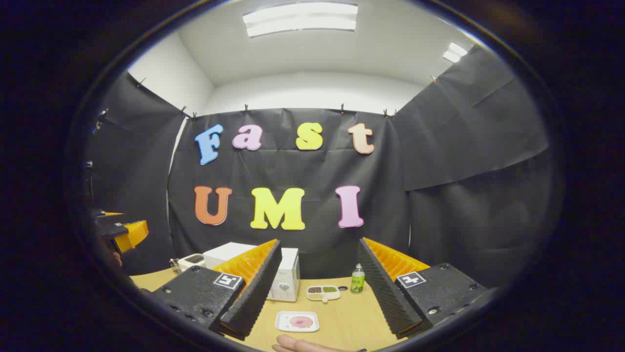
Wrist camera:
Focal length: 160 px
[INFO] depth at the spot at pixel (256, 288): 6.8 centimetres
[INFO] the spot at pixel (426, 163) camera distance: 76.2 centimetres
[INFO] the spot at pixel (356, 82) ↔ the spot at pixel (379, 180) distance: 162.9 centimetres
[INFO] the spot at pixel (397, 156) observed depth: 100.5 centimetres
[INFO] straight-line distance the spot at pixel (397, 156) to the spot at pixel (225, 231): 131.1 centimetres
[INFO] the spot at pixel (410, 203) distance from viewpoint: 87.9 centimetres
